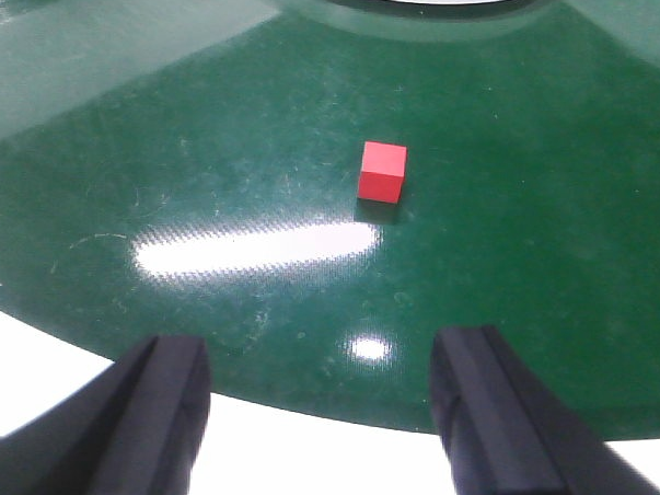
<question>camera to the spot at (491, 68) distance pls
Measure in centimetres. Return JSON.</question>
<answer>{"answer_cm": 57.3}</answer>
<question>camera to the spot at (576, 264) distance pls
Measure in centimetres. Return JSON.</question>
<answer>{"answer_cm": 42.6}</answer>
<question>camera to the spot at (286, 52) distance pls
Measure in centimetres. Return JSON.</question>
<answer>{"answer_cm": 57.2}</answer>
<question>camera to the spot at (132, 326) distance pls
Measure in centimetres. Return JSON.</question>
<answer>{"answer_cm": 37.8}</answer>
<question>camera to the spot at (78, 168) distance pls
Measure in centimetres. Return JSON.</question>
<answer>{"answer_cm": 46.1}</answer>
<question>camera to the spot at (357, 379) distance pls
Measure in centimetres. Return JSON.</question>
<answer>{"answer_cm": 36.5}</answer>
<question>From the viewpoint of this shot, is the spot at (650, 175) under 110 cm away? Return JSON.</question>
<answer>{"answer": true}</answer>
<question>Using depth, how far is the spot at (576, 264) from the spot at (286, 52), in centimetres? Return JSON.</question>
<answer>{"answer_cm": 35.6}</answer>
